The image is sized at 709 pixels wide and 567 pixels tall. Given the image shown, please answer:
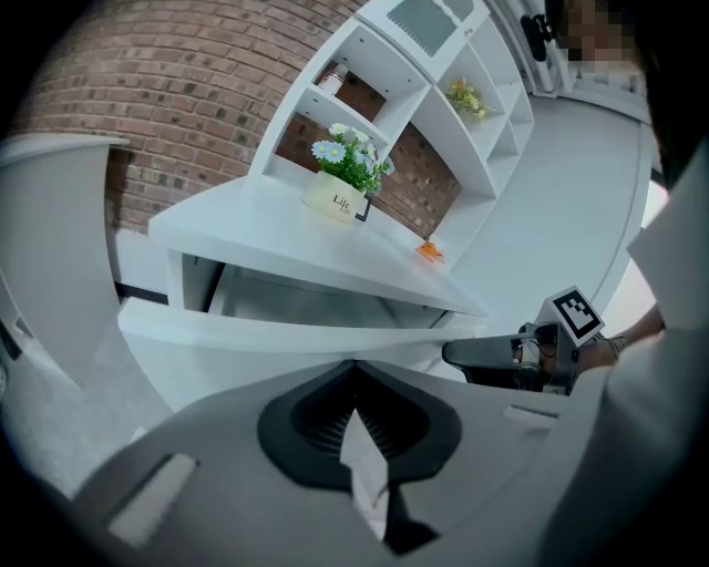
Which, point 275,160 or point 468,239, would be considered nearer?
point 275,160

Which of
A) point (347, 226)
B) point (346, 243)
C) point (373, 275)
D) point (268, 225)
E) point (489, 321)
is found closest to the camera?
point (268, 225)

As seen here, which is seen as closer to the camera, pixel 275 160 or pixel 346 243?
pixel 346 243

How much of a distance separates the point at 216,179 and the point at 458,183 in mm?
1349

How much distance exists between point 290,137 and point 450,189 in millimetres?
995

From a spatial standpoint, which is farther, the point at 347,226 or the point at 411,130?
the point at 411,130

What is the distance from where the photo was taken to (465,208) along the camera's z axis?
0.845m

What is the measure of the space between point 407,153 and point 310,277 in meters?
0.914

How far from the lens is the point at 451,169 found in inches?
30.01

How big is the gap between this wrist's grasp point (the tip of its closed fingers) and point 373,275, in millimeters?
80

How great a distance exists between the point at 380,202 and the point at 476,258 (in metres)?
0.612

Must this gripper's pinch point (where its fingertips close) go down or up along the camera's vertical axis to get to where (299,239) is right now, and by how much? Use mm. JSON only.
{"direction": "up", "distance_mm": 89}

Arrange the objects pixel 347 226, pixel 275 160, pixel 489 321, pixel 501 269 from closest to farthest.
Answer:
1. pixel 347 226
2. pixel 275 160
3. pixel 489 321
4. pixel 501 269

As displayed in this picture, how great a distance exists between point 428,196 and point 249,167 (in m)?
0.951

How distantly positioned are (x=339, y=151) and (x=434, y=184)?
0.896 meters

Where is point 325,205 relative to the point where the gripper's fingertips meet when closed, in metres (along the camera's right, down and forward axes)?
(-0.066, -0.199, 0.202)

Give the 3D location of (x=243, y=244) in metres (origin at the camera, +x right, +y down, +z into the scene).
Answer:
(-0.068, -0.022, 0.091)

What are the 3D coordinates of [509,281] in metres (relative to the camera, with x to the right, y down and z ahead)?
(0.811, 0.014, 0.695)

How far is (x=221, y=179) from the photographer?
486 millimetres

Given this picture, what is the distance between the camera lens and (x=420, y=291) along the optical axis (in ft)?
0.668

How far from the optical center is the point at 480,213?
0.774m

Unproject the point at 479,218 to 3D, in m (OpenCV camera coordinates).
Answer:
(0.694, -0.338, 0.777)

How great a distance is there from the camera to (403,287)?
181 millimetres

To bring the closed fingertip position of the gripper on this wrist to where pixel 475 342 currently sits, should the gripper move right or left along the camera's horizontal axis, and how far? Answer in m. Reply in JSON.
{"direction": "right", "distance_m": 0.125}

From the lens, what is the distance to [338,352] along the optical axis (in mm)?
106

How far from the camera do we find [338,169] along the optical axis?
0.297 m

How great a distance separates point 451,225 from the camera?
2.970ft
